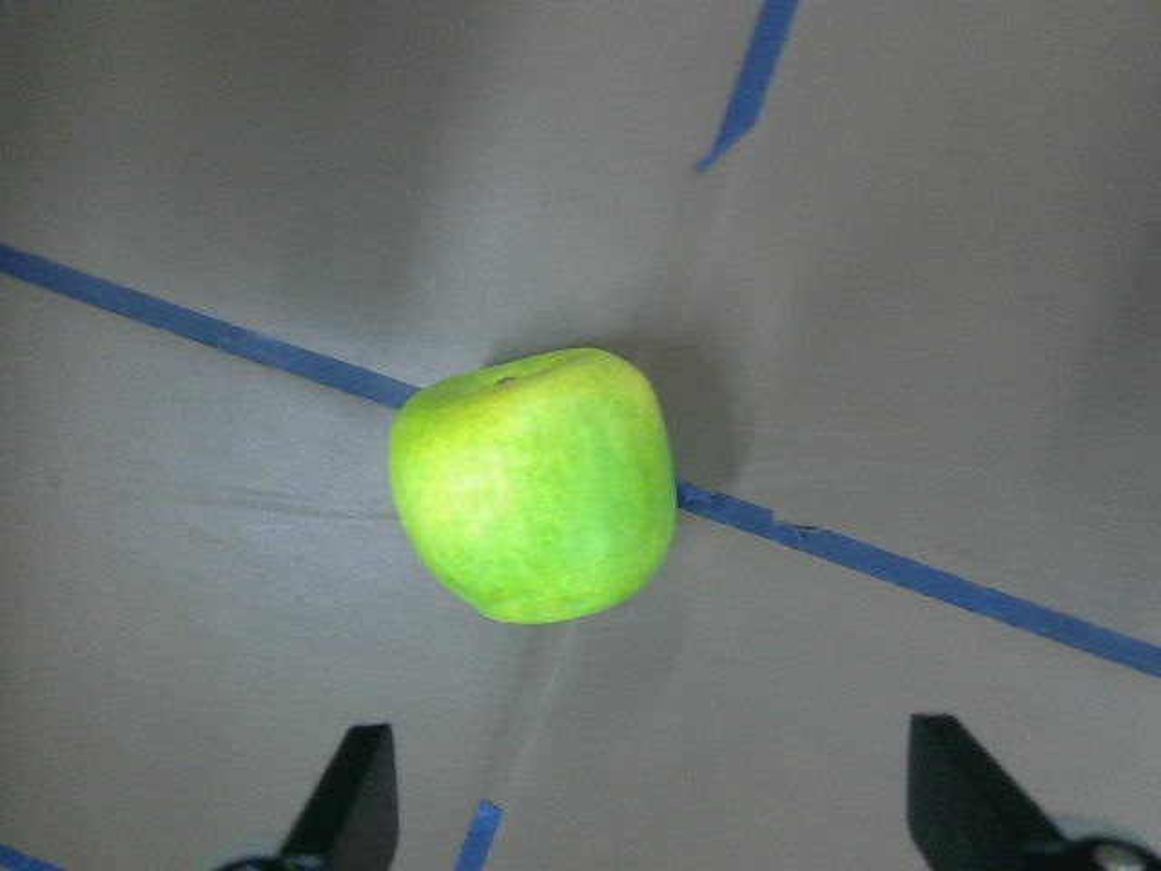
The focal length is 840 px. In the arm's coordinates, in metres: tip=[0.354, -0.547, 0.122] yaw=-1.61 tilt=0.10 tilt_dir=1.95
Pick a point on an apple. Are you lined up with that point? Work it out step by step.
Apple: at (534, 490)
Going straight down, the gripper lands at: (655, 556)
Error right in the image ≈ -0.029 m
Error up in the image ≈ 0.037 m
Image right, in the arm's axes = (cos(yaw), sin(yaw)) = (cos(-1.61), sin(-1.61)) = (-0.039, -0.999)
Image up, in the arm's axes = (-sin(yaw), cos(yaw)) = (0.999, -0.039)
Move = error right × image right + error up × image up = -0.029 × (-0.039, -0.999) + 0.037 × (0.999, -0.039) = (0.038, 0.028) m
Target = tip + move = (0.354, -0.547) + (0.038, 0.028) = (0.392, -0.519) m
Length of the move = √(0.038² + 0.028²) = 0.047 m
Lined up (within 0.02 m)? 0.047 ≥ 0.02, so no
